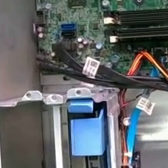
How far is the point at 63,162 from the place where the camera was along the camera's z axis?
22.9cm

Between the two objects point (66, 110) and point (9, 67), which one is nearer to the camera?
point (66, 110)

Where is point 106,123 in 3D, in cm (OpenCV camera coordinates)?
(1.7, 3.0, 23.3)

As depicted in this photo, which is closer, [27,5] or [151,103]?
[151,103]

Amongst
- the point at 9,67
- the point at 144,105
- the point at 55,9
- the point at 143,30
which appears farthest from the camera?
the point at 55,9

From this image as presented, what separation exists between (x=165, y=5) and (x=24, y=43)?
0.160 metres

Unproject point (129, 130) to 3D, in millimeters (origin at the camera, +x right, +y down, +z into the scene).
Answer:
(45, 46, 306)

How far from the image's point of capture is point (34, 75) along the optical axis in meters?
0.354

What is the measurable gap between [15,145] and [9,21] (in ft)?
0.381

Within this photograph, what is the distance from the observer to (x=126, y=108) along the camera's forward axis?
316mm

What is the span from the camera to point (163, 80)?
30.2 centimetres

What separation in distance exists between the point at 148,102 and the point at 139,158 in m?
0.067

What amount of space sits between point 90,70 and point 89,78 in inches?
0.49

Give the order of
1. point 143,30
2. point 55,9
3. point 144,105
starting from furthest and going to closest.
point 55,9
point 143,30
point 144,105

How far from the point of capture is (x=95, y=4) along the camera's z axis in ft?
1.166

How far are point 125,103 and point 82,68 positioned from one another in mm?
55

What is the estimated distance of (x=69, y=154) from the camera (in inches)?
8.94

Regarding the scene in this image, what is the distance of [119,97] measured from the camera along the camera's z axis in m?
0.299

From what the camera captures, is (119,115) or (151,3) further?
(151,3)

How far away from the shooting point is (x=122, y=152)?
0.957ft

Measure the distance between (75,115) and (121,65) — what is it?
14.2 centimetres

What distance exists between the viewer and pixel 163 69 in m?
0.295

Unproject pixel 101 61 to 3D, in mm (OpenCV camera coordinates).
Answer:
(20, -26, 355)
